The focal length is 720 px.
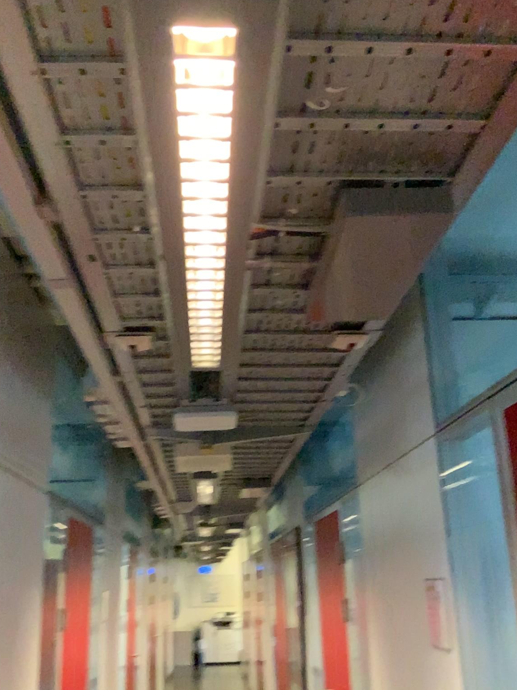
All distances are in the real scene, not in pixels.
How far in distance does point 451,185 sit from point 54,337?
2.53 metres

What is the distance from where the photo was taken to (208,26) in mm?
773

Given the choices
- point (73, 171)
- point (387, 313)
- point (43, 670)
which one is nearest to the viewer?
point (73, 171)

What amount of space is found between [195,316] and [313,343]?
527 mm

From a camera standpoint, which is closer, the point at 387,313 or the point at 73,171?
the point at 73,171

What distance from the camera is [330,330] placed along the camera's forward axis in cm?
193

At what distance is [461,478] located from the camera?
2.22 meters

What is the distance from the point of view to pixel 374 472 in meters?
3.24

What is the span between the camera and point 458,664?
2124 millimetres

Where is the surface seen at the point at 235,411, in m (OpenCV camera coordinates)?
(-0.08, 0.24, 2.65)

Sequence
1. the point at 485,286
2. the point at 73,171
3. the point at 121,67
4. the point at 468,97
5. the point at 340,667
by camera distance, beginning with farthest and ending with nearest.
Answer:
the point at 340,667 → the point at 485,286 → the point at 73,171 → the point at 468,97 → the point at 121,67

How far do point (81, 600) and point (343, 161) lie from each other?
354cm

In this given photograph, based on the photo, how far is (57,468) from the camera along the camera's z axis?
11.1ft

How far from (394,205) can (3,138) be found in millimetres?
624

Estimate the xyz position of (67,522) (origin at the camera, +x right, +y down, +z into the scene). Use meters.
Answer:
(-1.01, 0.93, 3.75)

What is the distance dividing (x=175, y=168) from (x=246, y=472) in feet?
10.1

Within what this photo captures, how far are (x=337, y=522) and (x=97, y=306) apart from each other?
2907 millimetres

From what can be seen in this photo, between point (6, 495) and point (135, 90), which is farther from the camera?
point (6, 495)

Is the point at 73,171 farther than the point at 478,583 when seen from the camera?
No

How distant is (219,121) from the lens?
0.92 meters

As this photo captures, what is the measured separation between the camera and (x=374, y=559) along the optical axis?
3.30 meters

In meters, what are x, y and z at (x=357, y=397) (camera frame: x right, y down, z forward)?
(0.47, 0.25, 3.39)

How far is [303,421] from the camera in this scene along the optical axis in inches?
115
